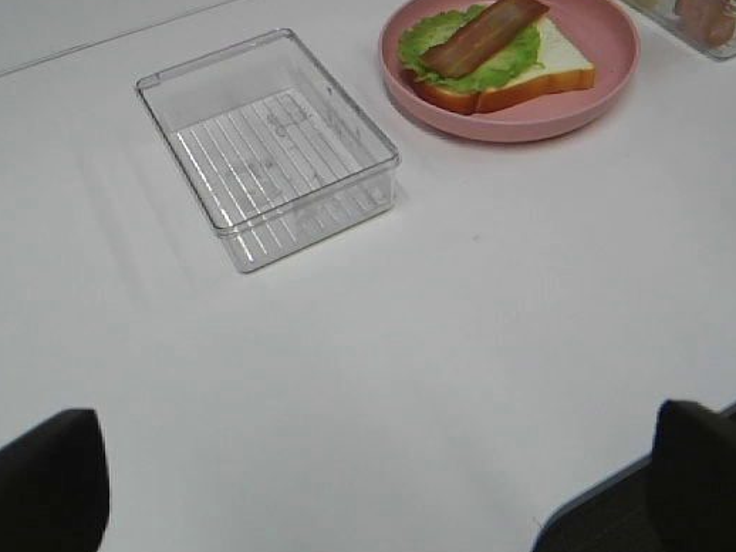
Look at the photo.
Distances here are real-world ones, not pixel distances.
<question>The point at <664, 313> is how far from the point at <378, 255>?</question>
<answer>18.4 centimeters.</answer>
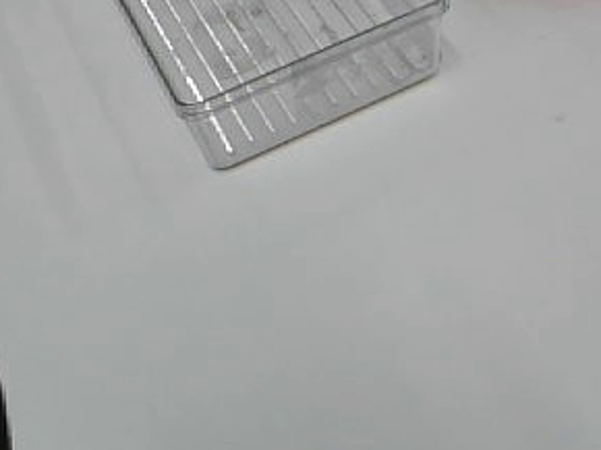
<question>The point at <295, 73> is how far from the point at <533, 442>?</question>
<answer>18.6 centimeters.</answer>
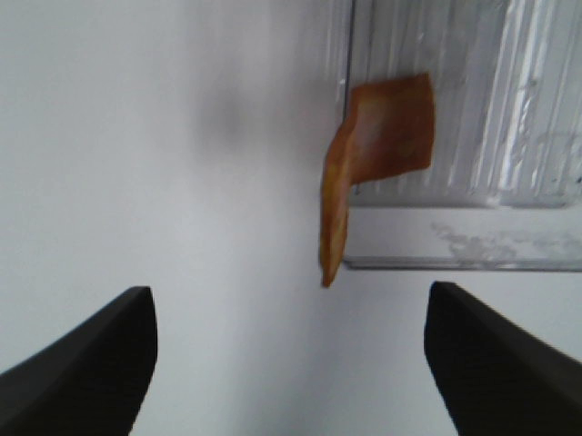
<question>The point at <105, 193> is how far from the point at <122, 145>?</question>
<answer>2.6 centimeters.</answer>
